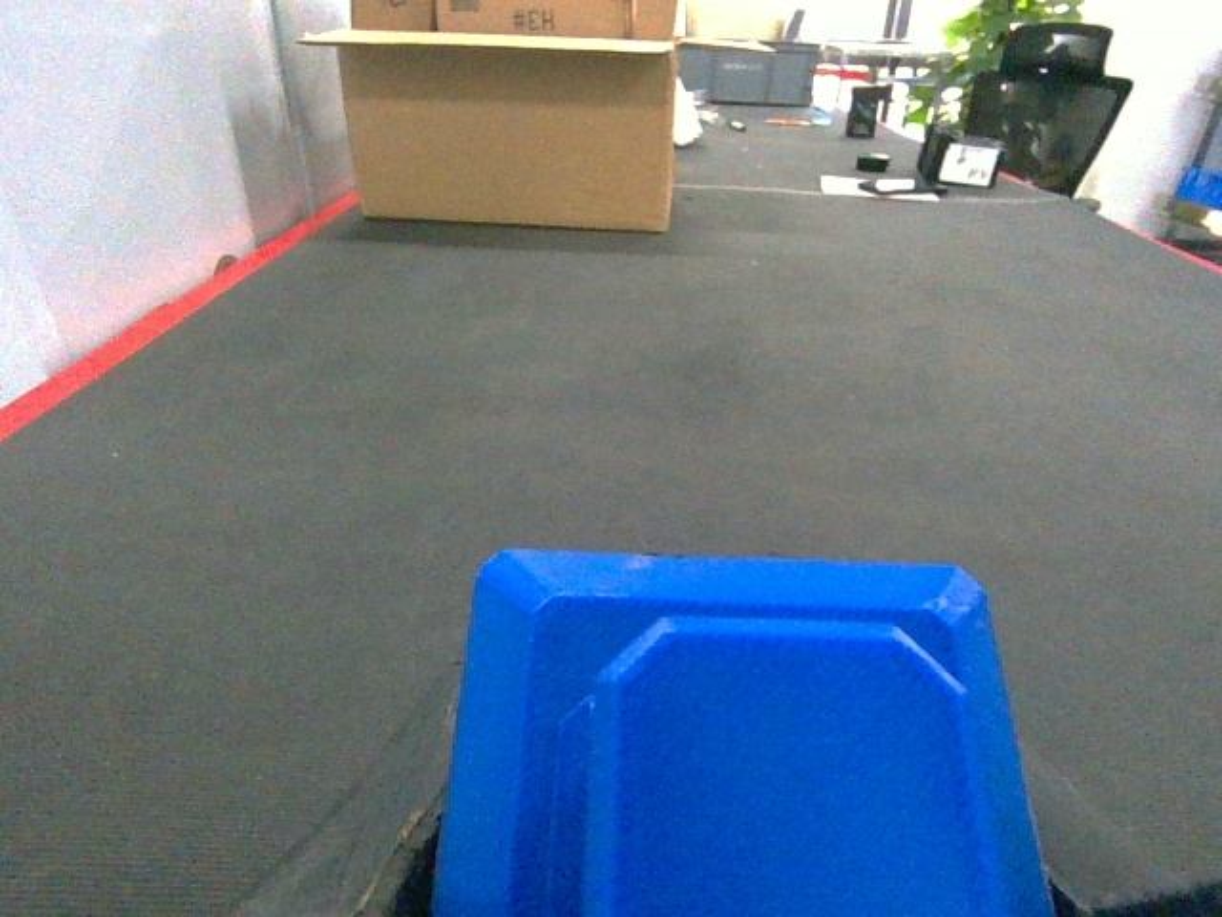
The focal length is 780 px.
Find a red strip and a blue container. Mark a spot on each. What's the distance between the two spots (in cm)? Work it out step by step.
Red strip: at (146, 329), depth: about 78.9 cm
Blue container: at (697, 736), depth: about 6.1 cm
Difference across the image: about 53.2 cm
Depth difference = 78.9 - 6.1 = 72.8 cm
Straight-line distance = sqrt(difference across the image^2 + depth difference^2) = sqrt(53.2^2 + 72.8^2) = 90.2 cm
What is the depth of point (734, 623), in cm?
6.4
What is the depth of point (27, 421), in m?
0.62
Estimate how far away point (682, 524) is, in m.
0.50
